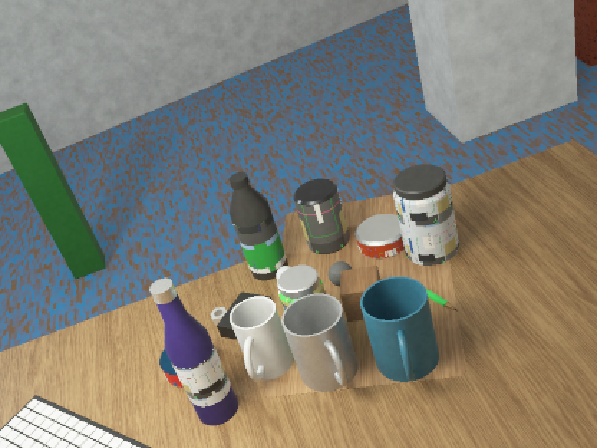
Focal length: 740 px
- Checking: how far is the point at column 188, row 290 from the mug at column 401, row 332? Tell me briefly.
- Estimated: 471 mm.
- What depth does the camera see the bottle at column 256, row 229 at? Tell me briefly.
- 1184 mm or so.
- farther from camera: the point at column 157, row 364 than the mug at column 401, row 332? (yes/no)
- Yes.
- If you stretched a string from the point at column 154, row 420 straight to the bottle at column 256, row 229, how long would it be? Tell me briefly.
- About 337 mm apart.
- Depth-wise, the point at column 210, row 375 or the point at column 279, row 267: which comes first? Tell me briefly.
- The point at column 210, row 375, by the look of it.
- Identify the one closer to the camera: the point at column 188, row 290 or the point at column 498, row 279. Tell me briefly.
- The point at column 498, row 279 is closer to the camera.
